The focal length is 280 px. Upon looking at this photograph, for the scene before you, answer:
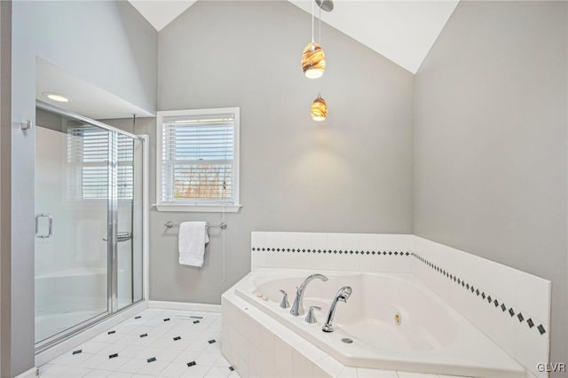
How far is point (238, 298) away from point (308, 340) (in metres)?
0.77

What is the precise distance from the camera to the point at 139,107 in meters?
2.78

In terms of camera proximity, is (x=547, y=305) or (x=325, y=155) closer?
(x=547, y=305)

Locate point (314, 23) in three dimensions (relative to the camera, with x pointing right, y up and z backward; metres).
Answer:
(0.30, 1.63, -2.77)

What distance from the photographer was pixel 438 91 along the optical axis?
2.09 metres

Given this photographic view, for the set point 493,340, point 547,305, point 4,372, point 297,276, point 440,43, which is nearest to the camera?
point 547,305

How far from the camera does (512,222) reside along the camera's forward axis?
128 centimetres

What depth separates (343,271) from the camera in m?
2.70

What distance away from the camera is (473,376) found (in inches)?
45.8

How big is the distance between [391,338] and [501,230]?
47.1 inches

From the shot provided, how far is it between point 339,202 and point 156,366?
1.97 meters

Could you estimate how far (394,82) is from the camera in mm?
2652

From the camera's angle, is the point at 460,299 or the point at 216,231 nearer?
the point at 460,299

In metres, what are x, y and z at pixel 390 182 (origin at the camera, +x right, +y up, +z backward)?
(1.02, 0.06, -2.67)

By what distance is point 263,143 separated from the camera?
2.86m

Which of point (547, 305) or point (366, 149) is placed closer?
point (547, 305)

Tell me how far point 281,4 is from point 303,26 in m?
0.32

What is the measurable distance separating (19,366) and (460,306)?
268 cm

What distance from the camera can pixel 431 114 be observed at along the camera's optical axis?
222cm

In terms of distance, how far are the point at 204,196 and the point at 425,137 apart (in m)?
2.18

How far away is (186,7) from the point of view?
296 cm

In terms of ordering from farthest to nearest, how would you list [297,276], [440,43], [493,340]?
1. [297,276]
2. [440,43]
3. [493,340]

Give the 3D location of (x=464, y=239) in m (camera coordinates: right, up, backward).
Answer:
(1.10, -0.31, -1.71)
